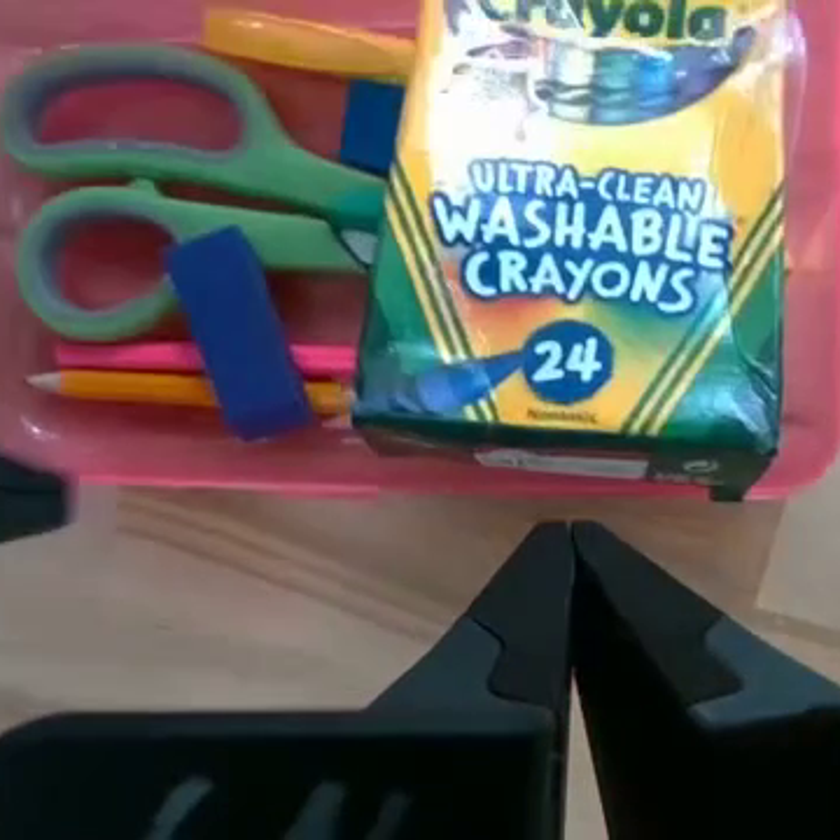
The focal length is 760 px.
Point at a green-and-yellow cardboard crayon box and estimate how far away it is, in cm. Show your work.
Pixel: (570, 341)
Opposite edges: (382, 237), (783, 245)
Apparent span = √((783 - 382)² + (245 - 237)²) = 401 px
Actual span ≈ 6.8 cm
Distance = focal length × actual span / apparent span = 760 × 6.8 / 401 = 12.9 cm
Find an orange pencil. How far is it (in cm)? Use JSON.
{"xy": [103, 386], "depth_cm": 19.2}
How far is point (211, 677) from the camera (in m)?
0.20
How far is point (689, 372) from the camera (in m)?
0.12
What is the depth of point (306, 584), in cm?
19.8
